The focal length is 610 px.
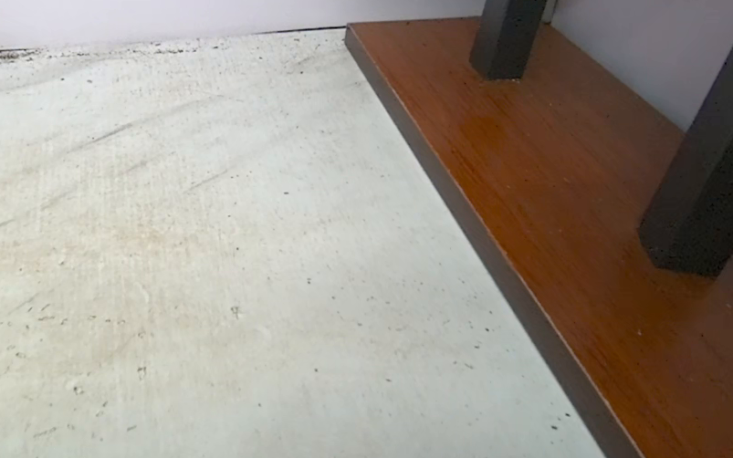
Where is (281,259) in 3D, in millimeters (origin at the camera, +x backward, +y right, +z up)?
(-296, -42, -13)

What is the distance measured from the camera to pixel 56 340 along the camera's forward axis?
0.237 m

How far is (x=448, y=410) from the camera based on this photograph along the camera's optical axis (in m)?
0.257

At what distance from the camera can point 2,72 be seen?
1.217ft

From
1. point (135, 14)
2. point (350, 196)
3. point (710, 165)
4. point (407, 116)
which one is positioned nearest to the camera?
point (710, 165)

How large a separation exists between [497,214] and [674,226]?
2.66 inches

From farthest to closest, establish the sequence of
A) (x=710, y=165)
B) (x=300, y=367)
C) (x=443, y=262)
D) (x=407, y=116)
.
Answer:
1. (x=407, y=116)
2. (x=443, y=262)
3. (x=710, y=165)
4. (x=300, y=367)

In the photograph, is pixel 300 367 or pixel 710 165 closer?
pixel 300 367

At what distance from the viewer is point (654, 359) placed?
275mm

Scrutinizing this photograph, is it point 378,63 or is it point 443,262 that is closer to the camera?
point 443,262

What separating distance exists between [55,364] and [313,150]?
7.40 inches

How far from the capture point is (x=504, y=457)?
0.814ft

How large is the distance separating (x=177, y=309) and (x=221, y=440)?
6.0 cm

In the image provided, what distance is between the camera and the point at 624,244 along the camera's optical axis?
0.324 m

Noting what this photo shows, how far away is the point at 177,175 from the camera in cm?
32.6

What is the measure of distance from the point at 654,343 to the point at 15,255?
27.1cm

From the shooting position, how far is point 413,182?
35.6 cm

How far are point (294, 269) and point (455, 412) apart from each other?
0.288ft

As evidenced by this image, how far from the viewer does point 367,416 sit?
24.7 cm

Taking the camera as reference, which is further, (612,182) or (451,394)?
(612,182)

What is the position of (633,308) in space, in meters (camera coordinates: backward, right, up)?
(-0.292, 0.102, -0.028)

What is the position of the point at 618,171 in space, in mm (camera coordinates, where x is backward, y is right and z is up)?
(-366, 124, 30)

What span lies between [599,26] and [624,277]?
0.737ft
